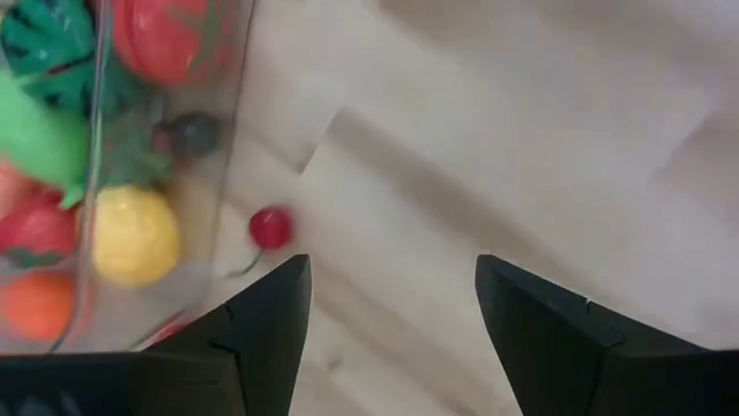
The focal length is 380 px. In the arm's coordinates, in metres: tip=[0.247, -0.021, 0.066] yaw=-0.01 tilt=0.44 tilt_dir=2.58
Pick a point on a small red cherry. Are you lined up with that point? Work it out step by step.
Small red cherry: at (269, 227)
Going straight down, the gripper lands at: (449, 227)
Gap right in the image: about -0.088 m
Gap up in the image: about -0.003 m
Image right, in the arm's axes = (cos(yaw), sin(yaw)) = (cos(-0.01), sin(-0.01)) = (1.000, -0.010)
Image up, in the arm's axes = (-sin(yaw), cos(yaw)) = (0.010, 1.000)
Move = gap right * image right + gap up * image up = -0.088 * (1.000, -0.010) + (-0.003) * (0.010, 1.000) = (-0.088, -0.002) m
Goal = tip + move = (0.247, -0.021) + (-0.088, -0.002) = (0.159, -0.023) m
Length of the move = sqrt((-0.088)^2 + (-0.002)^2) = 0.088 m
Lined up (within 0.02 m)? 0.088 >= 0.02, so no
